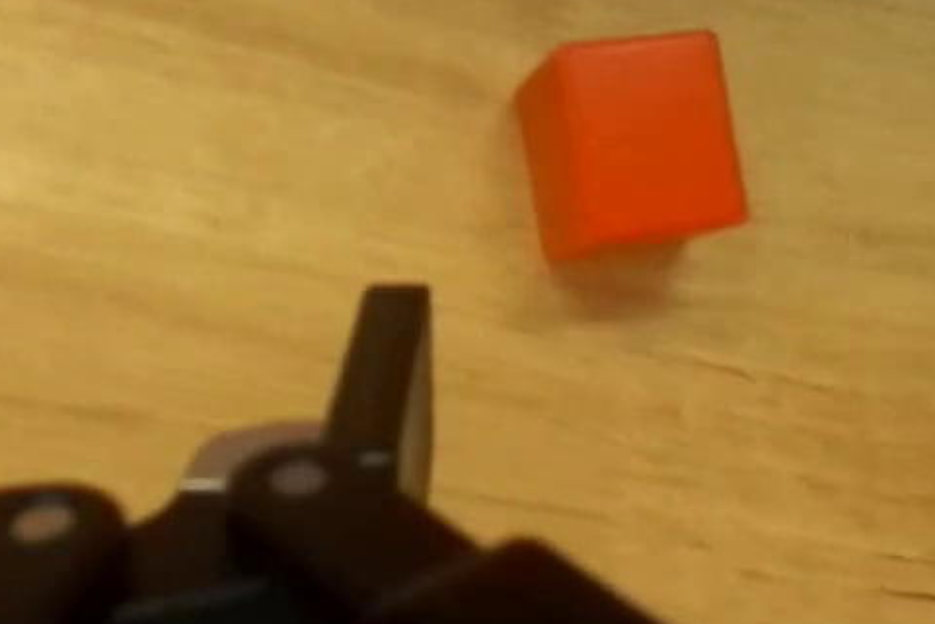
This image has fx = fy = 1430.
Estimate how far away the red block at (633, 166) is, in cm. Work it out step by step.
Physical span: about 3.4 cm
Edge pixels: (610, 39), (648, 248)
Span in pixels = sqrt((648 - 610)^2 + (248 - 39)^2) = 212 px
Depth = focal length * physical span / span in pixels = 1430 * 3.4 / 212 = 22.9 cm
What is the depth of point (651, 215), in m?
0.227
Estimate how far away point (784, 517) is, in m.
0.259
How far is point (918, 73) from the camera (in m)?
0.277
